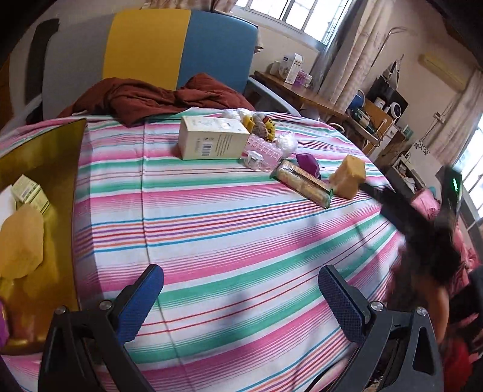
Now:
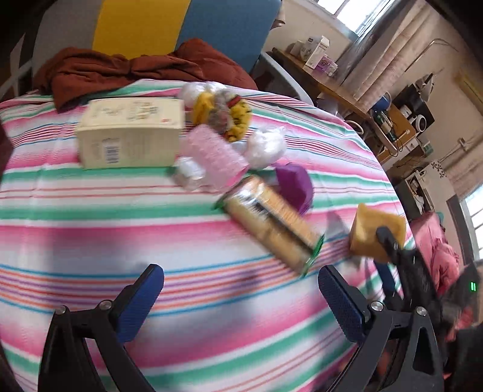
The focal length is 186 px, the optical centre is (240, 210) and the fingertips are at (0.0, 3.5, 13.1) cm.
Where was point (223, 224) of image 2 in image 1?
[278, 184]
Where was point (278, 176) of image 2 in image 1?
[298, 160]
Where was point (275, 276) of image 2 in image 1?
[313, 208]
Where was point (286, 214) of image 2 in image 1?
[309, 176]
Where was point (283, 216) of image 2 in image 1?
[307, 177]
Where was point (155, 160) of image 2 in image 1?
[230, 154]
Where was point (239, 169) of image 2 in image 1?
[279, 156]
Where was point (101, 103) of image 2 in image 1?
[192, 118]
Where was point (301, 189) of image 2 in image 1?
[313, 164]
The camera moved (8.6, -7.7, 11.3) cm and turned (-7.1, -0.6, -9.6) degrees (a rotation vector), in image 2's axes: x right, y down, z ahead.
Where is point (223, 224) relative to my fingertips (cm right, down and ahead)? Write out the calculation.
Match in image 1: (278, 184)
Lens distortion: small
Without the rotation = (278, 184) rotated by (7.1, 0.6, 9.6) degrees = (287, 167)
Shift in x = 287 - 223 = 64 px
Pixels from centre = 287 - 240 = 47 px
Depth = (focal length * move right - pixels from centre * move ahead) / shift = (186 * 8.6 - 47 * 11.3) / 64 = (1599.6 - 531.1) / 64 = 1068.5 / 64 = 16.7 cm
Right of the camera = (x - centre x) * depth / focal length = (223 - 240) * 16.7 / 186 = -1.5 cm
Down from the camera = (y - centre y) * depth / focal length = (224 - 210) * 16.7 / 186 = 1.3 cm
Offset = (right, down, depth) - fingertips = (-1.5, 1.3, 16.7) - (0.0, 3.5, 13.1) = (-1.5, -2.2, 3.6) cm
Between the fingers? no
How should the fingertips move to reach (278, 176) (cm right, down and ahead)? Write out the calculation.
Match in image 1: (298, 160)
Lens distortion: too large to triangulate
Depth by eye ≈ 19.3 cm
Right of the camera ≈ 4.1 cm
Down from the camera ≈ -3.7 cm
Offset = (right, down, depth) - fingertips = (4.1, -3.7, 19.3) - (0.0, 3.5, 13.1) = (4.1, -7.2, 6.2) cm
Between the fingers? no
